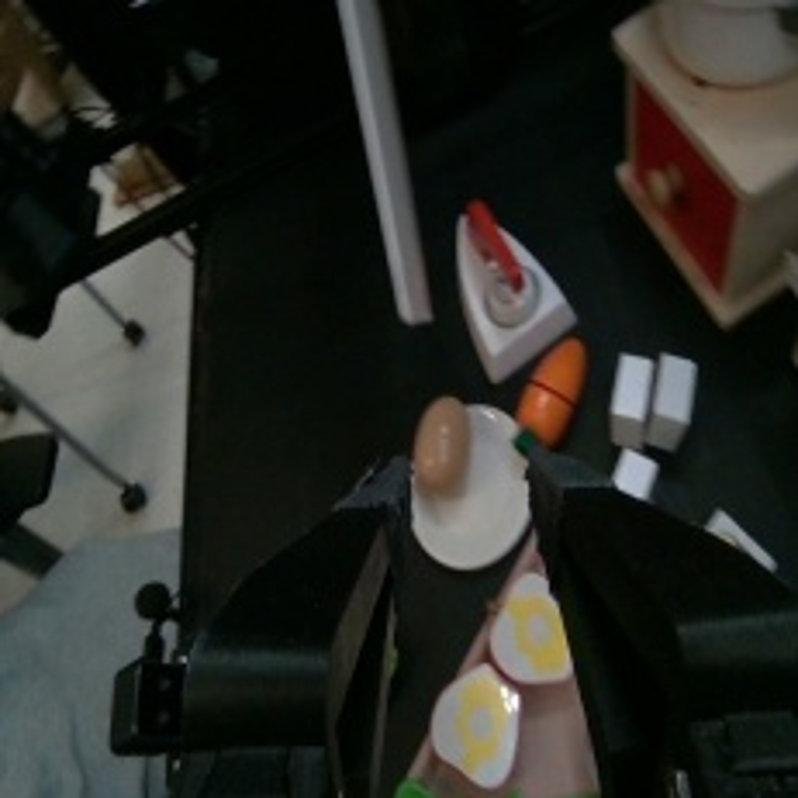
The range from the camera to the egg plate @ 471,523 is forty-one centimetres.
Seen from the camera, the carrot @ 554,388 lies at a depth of thirty-nine centimetres.
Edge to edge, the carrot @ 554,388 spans three centimetres.
